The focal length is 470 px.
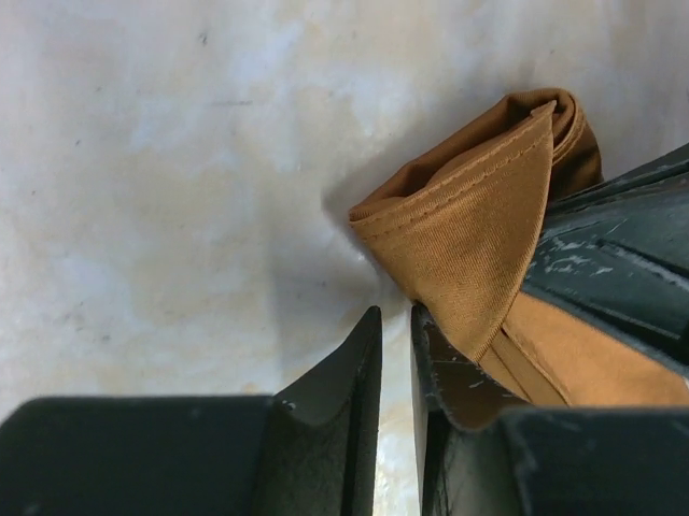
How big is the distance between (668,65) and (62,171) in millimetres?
202

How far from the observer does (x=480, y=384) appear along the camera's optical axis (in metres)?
0.083

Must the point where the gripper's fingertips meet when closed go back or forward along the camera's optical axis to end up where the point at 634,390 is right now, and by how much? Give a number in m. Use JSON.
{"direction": "forward", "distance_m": 0.033}

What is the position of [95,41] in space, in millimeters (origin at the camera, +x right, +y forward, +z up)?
(-55, 110, 49)

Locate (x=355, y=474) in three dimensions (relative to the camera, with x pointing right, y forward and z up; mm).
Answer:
(2, 66, -31)

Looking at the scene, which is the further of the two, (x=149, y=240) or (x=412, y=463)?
(x=412, y=463)

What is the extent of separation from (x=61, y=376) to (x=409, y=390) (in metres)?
0.105

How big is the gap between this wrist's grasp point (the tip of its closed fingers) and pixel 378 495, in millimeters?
76

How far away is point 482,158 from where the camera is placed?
12.5 centimetres

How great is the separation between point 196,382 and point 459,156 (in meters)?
0.101

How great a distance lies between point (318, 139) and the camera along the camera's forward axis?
13.1 centimetres

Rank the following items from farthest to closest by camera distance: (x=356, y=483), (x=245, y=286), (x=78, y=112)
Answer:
(x=245, y=286)
(x=78, y=112)
(x=356, y=483)

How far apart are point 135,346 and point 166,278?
0.81 inches

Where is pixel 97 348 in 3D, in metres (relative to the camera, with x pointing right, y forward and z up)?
(-0.064, 0.129, -0.024)

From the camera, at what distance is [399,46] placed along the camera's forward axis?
131 millimetres

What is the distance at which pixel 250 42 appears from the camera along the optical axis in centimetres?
12.0

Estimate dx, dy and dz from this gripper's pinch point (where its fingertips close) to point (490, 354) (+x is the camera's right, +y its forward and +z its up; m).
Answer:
(0.034, 0.010, -0.015)

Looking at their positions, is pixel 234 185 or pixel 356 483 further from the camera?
pixel 234 185

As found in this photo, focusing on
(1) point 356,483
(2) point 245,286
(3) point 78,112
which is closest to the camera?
(1) point 356,483

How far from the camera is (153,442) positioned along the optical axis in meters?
0.033

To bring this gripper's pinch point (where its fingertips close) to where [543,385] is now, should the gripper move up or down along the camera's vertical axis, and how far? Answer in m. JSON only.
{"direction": "down", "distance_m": 0.027}

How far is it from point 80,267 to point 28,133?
0.032m

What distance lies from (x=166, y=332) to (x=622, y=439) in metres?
0.124

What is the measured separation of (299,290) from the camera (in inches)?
5.60

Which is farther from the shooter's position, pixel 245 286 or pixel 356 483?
pixel 245 286

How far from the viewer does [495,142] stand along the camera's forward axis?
126mm

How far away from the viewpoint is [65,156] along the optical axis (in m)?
0.115
